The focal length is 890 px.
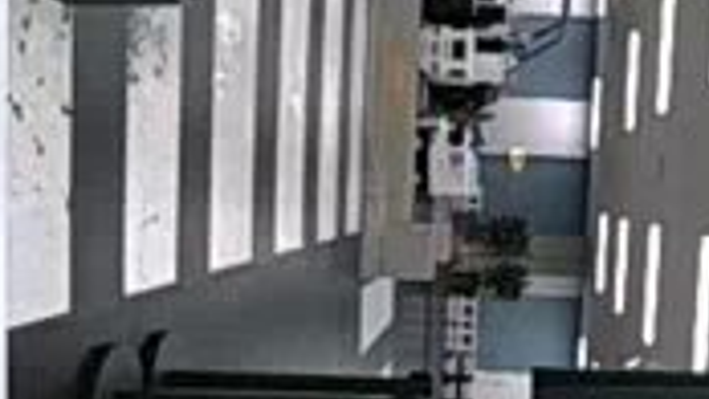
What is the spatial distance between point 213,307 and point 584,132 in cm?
844.3

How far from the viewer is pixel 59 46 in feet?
7.34

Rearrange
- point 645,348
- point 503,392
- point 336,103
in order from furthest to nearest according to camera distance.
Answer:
point 503,392 > point 645,348 > point 336,103

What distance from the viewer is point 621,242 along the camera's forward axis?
958.1 centimetres

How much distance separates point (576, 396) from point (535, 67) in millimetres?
9809

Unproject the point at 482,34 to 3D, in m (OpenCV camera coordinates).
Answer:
(1.297, -1.641, 8.826)

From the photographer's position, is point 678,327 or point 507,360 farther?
point 507,360

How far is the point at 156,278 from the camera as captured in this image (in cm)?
283.4

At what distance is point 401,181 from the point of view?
6860mm

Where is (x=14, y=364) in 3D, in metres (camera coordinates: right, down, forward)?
(-0.726, 0.365, 2.062)

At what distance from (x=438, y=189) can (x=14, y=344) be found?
22.164 ft

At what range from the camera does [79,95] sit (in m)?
2.33

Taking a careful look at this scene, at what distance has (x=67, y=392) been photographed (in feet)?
7.53

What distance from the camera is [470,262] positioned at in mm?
11185

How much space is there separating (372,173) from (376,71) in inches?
30.08

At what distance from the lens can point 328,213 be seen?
523.9 cm

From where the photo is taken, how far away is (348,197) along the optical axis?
5860mm

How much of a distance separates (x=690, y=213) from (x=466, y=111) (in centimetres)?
297.0

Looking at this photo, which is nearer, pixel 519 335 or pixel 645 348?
pixel 645 348

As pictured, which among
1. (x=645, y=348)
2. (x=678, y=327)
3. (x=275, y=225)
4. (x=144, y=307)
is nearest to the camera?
(x=144, y=307)

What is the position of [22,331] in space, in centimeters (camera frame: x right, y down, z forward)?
(-72.0, 29.9, 209.8)

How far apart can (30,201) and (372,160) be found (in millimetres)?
4726
